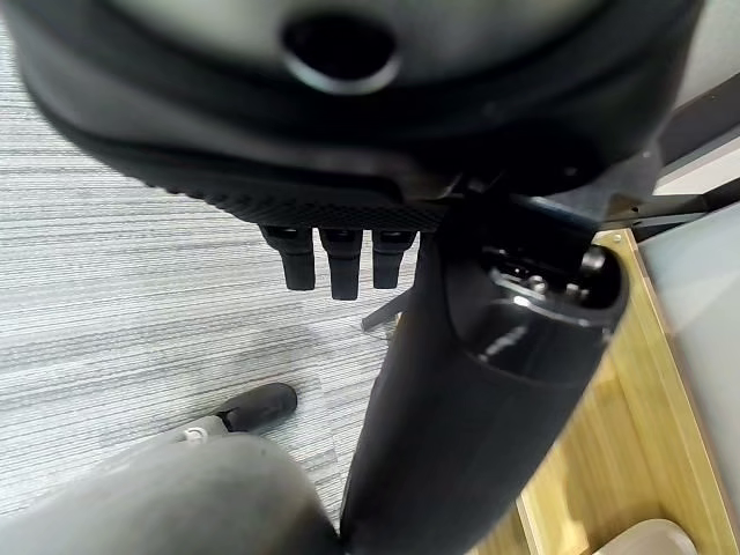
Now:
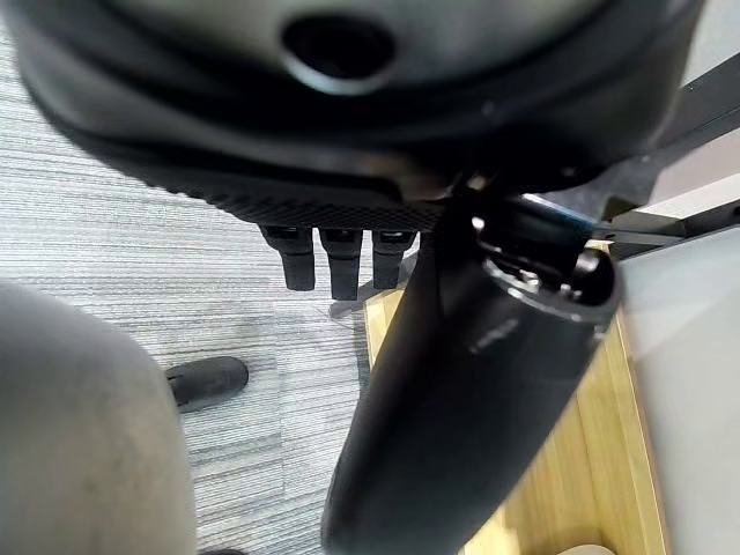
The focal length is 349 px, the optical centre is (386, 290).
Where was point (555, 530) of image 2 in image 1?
[617, 509]
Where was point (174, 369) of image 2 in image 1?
[229, 402]
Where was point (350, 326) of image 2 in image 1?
[383, 337]
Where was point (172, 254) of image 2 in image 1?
[211, 294]
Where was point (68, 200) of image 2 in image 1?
[110, 258]
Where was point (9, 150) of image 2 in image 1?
[48, 219]
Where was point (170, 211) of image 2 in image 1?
[203, 253]
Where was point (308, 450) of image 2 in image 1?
hidden
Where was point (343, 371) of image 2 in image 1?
hidden
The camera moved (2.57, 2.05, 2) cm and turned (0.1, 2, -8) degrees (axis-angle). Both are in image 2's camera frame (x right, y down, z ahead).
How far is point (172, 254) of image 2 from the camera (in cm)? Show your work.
Same point in image 1: (211, 294)
Lens distortion: small
Corrected for the turn = (211, 294) rotated by (-0.1, -2, 8) degrees = (197, 269)
Parallax in x = 197 - 172 = 25 px
Pixels from centre = 197 - 386 = -189 px
Depth = (focal length × move right - pixels from centre × move ahead) / parallax = (349 × 2.57 - (-189) × 2) / 25 = (896.93 - (-378)) / 25 = 1274.93 / 25 = 51.0 cm
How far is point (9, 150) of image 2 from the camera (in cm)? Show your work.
Same point in image 1: (48, 219)
Lens distortion: too large to triangulate
Estimated depth ≈ 46.3 cm
